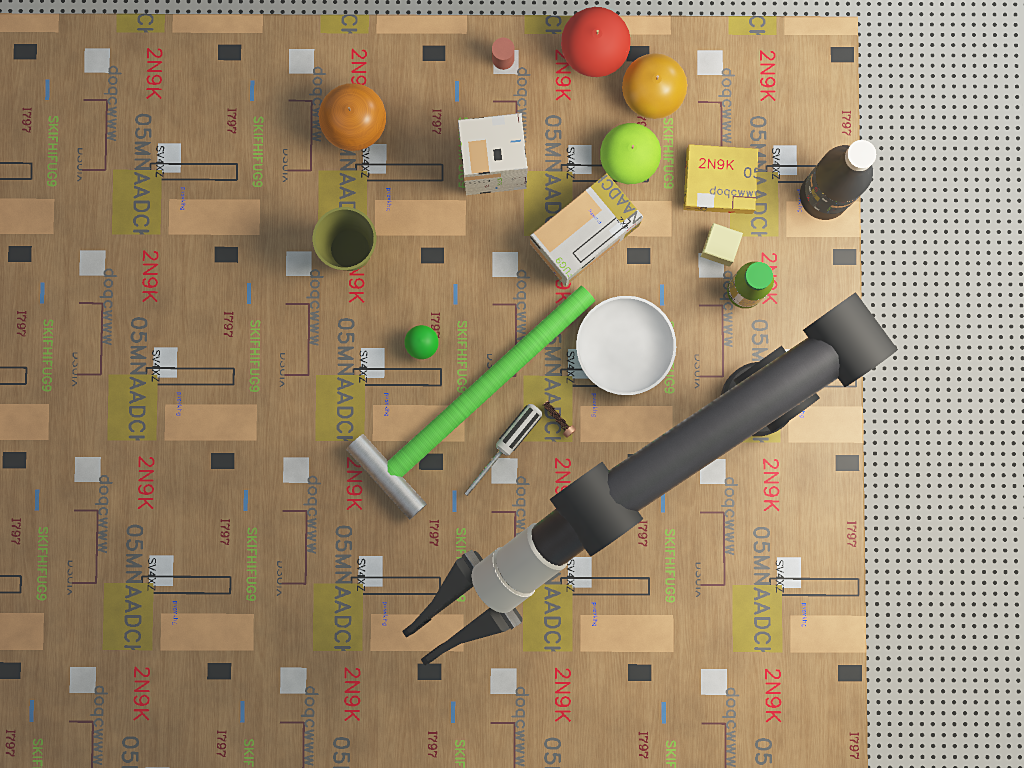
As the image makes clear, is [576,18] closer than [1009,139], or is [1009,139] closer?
[576,18]

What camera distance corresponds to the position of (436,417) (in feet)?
7.06

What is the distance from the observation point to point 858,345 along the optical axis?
1797mm

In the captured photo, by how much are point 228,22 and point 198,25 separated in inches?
1.41

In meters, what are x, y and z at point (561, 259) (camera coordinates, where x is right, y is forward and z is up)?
(0.057, 2.121, 0.142)

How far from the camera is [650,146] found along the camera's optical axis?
7.008ft

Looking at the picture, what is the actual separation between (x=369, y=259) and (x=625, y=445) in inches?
14.66

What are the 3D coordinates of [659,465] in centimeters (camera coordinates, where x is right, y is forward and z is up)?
(14.5, 181.9, -8.0)

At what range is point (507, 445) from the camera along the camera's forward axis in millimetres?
2145

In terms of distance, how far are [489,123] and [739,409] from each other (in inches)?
18.90

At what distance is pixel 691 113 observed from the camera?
2.20m

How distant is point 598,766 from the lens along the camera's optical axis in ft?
7.00

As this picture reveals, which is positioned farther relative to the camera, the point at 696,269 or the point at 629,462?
the point at 696,269

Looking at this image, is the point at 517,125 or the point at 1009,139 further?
the point at 1009,139

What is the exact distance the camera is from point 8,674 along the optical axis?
214.2 centimetres

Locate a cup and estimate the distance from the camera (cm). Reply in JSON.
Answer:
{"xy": [344, 239], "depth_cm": 218.3}

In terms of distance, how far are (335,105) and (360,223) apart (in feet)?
0.45

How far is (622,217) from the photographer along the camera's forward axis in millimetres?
2125

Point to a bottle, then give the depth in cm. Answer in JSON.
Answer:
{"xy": [750, 284], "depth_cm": 205.8}
